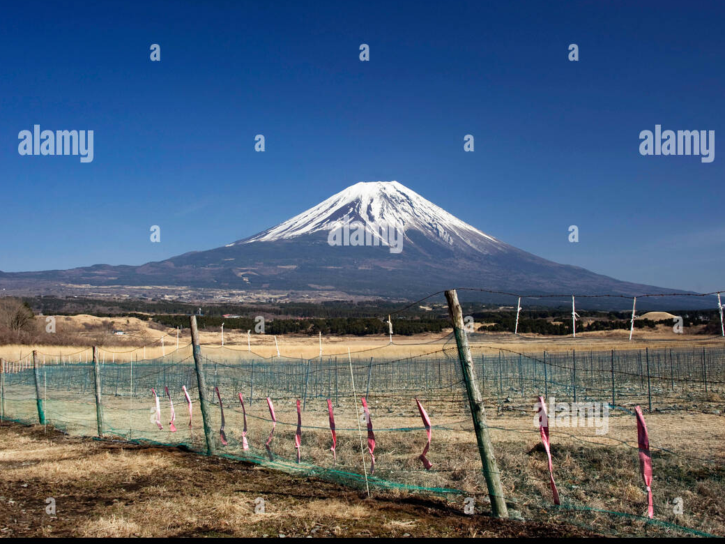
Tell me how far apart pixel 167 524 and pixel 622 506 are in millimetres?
5091

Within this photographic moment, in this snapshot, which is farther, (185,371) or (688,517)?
(185,371)

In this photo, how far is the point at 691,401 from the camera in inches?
758

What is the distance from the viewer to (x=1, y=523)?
5.99 meters

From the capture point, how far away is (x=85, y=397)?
949 inches

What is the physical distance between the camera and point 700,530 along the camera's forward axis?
592cm

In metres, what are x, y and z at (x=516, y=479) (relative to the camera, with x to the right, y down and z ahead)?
(2.17, 2.92, 8.28)

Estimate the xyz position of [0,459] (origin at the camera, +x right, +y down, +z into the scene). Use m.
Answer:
(-5.86, 3.04, 9.57)

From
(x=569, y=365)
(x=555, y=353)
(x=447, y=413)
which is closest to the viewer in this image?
(x=447, y=413)

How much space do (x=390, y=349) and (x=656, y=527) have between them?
48.8m

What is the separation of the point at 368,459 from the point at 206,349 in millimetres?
45034

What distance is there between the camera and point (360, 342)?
64.2 m

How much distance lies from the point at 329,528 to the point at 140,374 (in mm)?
33269

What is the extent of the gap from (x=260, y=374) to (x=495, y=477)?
100 feet

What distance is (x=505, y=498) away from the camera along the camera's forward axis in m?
6.66

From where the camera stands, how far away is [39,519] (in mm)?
6106

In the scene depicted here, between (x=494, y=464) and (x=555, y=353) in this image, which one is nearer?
(x=494, y=464)

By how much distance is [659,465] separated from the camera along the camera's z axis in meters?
9.16

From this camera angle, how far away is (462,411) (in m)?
18.2

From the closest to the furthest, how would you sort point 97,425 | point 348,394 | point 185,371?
point 97,425 → point 348,394 → point 185,371

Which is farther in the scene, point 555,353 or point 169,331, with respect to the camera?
point 169,331

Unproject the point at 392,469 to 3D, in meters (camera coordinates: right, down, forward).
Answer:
(0.48, 3.14, 9.35)
